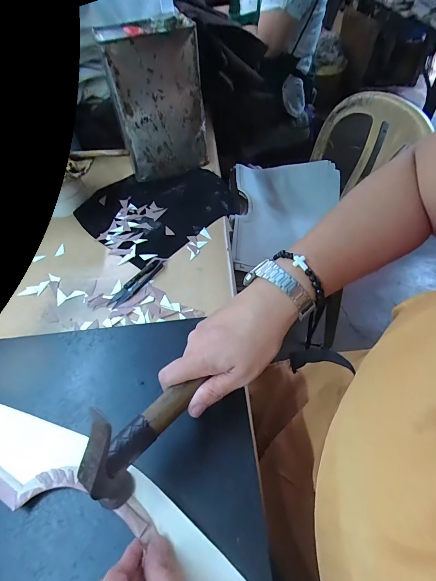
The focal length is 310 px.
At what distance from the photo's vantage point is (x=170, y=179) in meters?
0.623

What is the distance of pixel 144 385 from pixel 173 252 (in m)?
0.220

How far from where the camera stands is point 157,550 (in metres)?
0.237

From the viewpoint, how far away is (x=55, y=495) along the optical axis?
281 millimetres

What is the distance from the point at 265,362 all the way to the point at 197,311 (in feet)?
0.539

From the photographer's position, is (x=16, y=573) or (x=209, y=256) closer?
(x=16, y=573)

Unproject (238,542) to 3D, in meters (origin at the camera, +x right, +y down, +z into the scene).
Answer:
(0.016, 0.202, 0.252)

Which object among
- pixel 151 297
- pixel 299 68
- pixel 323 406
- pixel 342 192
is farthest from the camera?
pixel 299 68

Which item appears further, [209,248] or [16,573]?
[209,248]

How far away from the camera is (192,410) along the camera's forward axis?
0.900ft

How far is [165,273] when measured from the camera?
0.462 m

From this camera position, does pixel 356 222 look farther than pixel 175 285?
No

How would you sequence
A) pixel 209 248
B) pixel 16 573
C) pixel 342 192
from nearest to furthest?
pixel 16 573 < pixel 209 248 < pixel 342 192

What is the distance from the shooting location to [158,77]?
0.508m

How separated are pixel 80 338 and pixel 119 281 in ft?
0.378

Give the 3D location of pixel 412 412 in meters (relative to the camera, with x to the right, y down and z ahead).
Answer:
(0.093, 0.058, 0.149)

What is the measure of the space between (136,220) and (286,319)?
1.223ft

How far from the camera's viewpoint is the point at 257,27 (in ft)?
3.206

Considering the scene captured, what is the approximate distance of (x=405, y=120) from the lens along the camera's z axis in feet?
2.253

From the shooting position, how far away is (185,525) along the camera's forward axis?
0.837 ft

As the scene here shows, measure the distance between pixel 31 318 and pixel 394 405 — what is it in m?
0.435

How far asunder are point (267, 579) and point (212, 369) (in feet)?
0.523

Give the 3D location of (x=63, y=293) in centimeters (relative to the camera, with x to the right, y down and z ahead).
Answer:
(-22.5, 0.5, 45.3)
